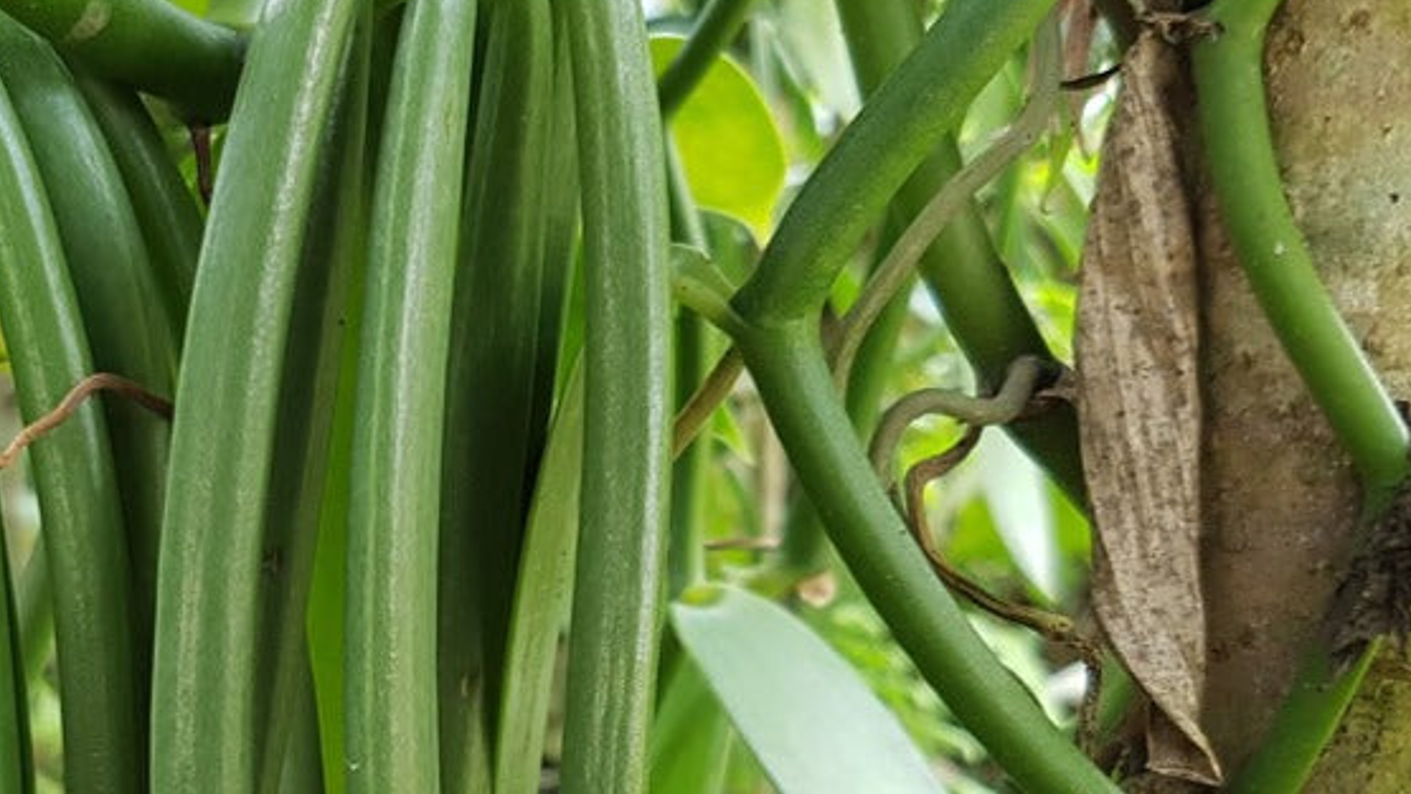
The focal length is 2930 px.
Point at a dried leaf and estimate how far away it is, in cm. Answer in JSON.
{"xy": [1145, 412], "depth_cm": 40.6}
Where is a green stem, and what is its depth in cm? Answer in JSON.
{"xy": [1029, 724], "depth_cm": 37.8}
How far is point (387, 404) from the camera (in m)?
0.32
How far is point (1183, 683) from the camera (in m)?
0.40
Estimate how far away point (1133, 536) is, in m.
0.40
